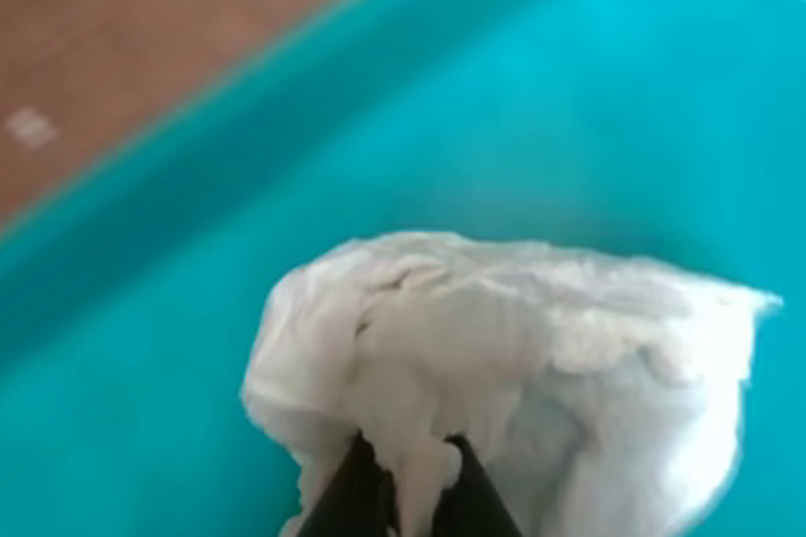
[INFO] the white tissue at (566, 354) camera depth: 9.7 cm
[INFO] the teal tray at (618, 79) camera depth: 12.4 cm
[INFO] vertical aim offset for the teal tray at (618, 79), gripper frame: Up 3.7 cm
